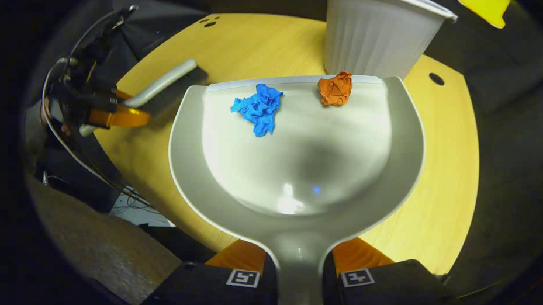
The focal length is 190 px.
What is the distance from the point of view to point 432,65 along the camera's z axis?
0.227m

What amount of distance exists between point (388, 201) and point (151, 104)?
0.252 m

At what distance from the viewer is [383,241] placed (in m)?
0.144

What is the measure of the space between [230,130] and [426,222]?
236 millimetres

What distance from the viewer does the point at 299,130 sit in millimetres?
155

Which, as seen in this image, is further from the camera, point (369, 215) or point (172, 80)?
point (172, 80)

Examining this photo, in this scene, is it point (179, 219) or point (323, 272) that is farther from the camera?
point (179, 219)

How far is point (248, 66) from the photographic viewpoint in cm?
26.9

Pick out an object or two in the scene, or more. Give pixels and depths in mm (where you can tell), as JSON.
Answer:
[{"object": "white ribbed bin", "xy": [379, 33]}, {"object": "orange paper ball", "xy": [335, 89], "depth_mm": 145}, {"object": "grey dustpan", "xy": [297, 162], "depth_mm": 149}, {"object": "broom", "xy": [166, 86], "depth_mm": 180}, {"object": "blue paper ball", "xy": [258, 106], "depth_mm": 160}]

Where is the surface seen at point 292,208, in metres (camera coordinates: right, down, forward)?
(0.015, 0.051, 0.140)

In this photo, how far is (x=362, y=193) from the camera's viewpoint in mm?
130

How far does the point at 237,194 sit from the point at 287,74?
0.200 meters

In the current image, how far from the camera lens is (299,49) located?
0.894 feet

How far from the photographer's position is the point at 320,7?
28.5cm

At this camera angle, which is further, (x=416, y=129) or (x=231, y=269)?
(x=416, y=129)

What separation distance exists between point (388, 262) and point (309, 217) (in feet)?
0.239

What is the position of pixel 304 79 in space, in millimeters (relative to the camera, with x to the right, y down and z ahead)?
(29, -77, 158)

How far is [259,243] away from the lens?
0.327 feet
